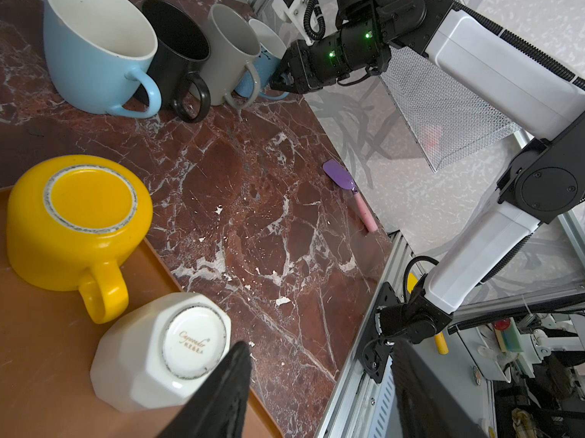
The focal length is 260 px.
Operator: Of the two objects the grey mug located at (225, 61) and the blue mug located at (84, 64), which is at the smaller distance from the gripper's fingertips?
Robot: blue mug
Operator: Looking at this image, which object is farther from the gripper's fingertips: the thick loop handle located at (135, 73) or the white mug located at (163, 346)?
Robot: thick loop handle
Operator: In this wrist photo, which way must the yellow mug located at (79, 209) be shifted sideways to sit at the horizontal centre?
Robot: right
